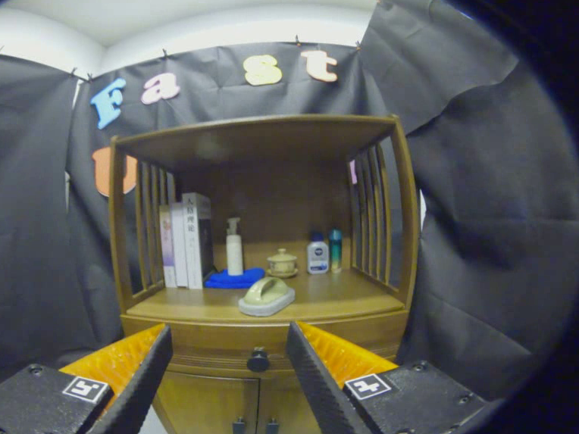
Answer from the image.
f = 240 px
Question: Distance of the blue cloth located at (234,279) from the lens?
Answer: That's 23.3 inches.

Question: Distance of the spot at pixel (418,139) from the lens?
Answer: That's 38.5 inches.

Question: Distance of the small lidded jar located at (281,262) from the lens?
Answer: That's 26.2 inches.

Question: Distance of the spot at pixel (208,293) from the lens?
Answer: That's 20.5 inches.

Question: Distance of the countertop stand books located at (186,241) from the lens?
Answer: That's 22.0 inches.

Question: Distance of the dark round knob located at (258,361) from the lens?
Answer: That's 13.0 inches.

